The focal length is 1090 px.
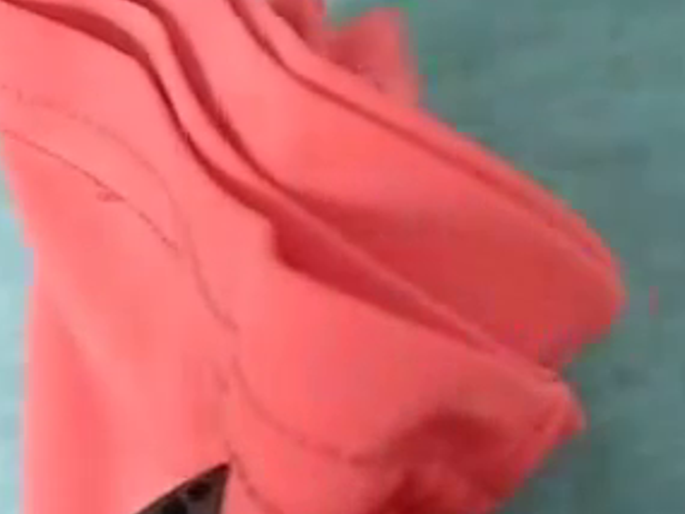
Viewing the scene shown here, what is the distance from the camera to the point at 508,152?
0.652 feet

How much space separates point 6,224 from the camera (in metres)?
0.234

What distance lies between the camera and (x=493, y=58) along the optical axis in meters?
0.200

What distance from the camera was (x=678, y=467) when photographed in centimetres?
19.1

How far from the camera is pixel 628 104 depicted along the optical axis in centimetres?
19.2

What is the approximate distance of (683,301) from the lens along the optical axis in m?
0.192

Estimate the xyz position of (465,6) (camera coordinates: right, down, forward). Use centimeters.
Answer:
(2.2, -4.5, 20.1)

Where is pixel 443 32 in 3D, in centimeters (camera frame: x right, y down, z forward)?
(1.8, -4.1, 20.3)

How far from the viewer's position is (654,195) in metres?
0.192

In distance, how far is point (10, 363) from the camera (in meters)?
0.234

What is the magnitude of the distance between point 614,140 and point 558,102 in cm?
1.2

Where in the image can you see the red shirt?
(284, 243)
